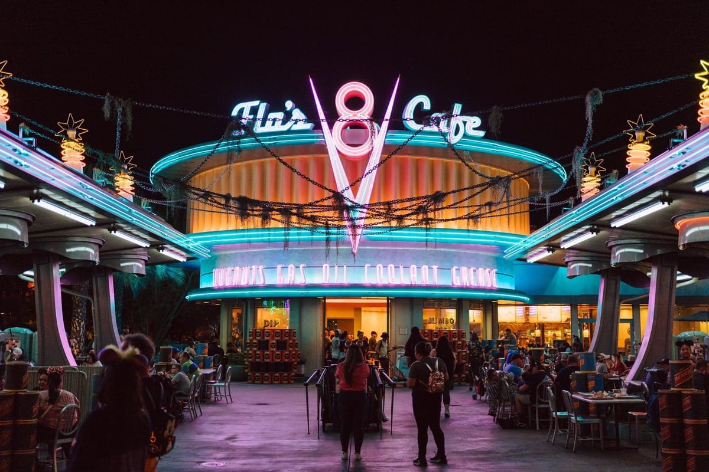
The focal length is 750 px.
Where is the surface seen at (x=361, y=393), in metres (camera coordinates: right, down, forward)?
(0.09, 2.18, 10.35)

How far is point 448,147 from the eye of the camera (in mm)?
28734

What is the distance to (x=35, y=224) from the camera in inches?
661

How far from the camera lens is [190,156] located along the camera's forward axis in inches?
1177

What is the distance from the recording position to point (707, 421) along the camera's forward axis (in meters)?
8.62

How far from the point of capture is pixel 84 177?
1458 centimetres

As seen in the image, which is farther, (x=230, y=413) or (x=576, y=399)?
(x=230, y=413)

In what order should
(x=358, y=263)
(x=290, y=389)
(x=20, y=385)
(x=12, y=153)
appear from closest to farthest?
1. (x=20, y=385)
2. (x=12, y=153)
3. (x=290, y=389)
4. (x=358, y=263)

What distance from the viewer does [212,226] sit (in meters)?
30.6

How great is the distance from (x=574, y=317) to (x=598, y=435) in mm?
22482

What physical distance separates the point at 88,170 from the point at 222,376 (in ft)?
41.9

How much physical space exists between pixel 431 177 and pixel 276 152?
615 centimetres

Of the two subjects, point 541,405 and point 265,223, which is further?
point 265,223

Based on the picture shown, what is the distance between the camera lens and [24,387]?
27.3 feet

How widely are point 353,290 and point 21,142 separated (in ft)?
53.1

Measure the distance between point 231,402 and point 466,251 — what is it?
1276 cm

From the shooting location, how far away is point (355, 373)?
10.3 m

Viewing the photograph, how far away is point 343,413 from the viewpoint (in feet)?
34.3

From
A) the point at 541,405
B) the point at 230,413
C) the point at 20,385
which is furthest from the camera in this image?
the point at 230,413

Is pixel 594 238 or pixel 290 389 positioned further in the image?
pixel 290 389

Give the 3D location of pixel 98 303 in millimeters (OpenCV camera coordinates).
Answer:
(-7430, 1967, 21812)

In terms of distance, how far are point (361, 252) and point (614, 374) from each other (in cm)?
1338

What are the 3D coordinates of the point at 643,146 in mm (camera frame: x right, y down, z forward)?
(6506, -2027, 16875)
